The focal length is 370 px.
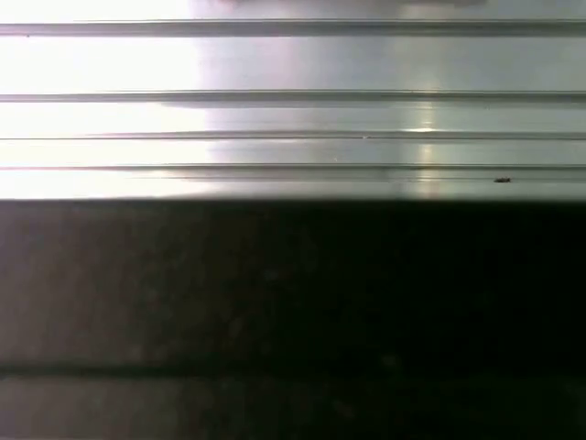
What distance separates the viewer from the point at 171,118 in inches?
7.81

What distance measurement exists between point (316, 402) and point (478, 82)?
0.599 feet

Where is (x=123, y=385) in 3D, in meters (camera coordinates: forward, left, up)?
(0.162, 0.076, -0.073)

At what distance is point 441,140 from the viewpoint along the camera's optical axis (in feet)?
0.649

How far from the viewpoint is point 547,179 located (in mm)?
197

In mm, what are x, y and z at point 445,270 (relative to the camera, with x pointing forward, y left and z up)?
(147, -63, -19)

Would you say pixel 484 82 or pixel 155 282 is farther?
pixel 484 82

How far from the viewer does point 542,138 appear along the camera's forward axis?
19.7cm

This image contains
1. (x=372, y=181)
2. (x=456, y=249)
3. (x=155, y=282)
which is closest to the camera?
(x=456, y=249)

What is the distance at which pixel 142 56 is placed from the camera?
19.7 centimetres

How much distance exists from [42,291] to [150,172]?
7.7 cm

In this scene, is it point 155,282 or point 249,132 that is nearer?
point 155,282

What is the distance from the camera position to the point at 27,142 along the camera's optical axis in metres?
0.200

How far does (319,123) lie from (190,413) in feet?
0.511

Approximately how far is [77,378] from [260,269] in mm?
97

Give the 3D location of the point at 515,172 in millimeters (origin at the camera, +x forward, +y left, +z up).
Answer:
(197, -123, 28)

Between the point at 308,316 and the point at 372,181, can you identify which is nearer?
the point at 308,316

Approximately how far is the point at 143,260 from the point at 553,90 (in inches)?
9.13

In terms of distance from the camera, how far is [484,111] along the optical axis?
0.647ft

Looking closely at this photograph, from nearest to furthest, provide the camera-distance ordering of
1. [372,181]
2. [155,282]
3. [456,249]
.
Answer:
1. [456,249]
2. [155,282]
3. [372,181]

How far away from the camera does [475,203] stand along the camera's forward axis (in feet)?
0.475

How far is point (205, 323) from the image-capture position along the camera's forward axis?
16.4cm

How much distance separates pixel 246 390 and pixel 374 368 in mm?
57
